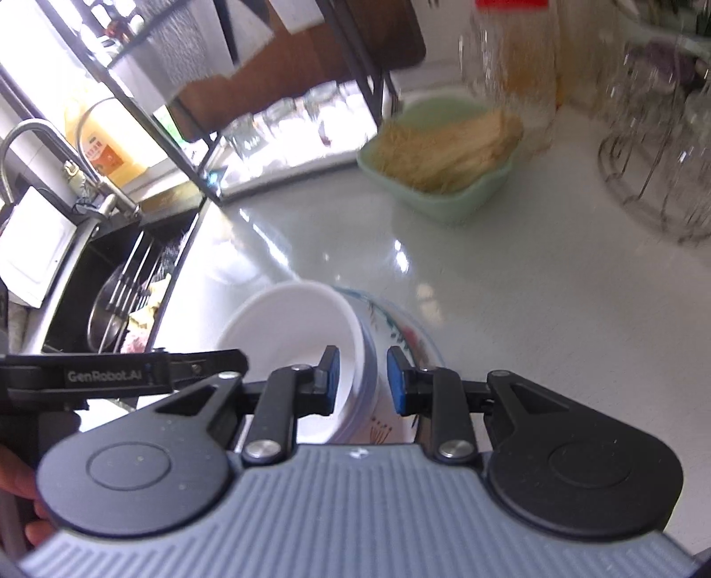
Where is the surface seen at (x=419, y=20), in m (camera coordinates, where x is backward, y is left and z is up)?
(-0.313, -0.075, 0.311)

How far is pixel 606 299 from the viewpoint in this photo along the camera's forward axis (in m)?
0.214

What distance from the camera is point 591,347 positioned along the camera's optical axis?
0.202 meters

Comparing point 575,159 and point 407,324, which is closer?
point 407,324

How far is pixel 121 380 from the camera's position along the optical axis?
11.7 centimetres

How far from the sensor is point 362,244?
33.9 centimetres

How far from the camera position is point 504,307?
0.818 feet

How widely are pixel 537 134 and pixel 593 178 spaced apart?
0.078m

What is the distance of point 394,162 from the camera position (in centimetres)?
30.6

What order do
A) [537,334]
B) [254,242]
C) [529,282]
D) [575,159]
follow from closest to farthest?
[537,334] → [529,282] → [575,159] → [254,242]

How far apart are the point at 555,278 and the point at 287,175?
0.351 meters

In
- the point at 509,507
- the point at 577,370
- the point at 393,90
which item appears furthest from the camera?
the point at 393,90

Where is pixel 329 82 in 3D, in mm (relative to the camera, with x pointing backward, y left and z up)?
(-383, 39, 251)

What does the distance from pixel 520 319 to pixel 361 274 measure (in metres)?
0.156

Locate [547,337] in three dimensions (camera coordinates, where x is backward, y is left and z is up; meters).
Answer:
(-0.222, -0.148, -0.052)

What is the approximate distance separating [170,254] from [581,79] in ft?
2.474

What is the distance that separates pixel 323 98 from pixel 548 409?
0.408m

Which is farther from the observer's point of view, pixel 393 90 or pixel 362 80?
pixel 393 90

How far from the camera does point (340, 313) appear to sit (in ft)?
0.575

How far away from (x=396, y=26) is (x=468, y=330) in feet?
1.147

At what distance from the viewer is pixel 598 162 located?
10.90 inches

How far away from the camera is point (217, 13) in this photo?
23.8 cm

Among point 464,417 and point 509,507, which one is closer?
point 509,507
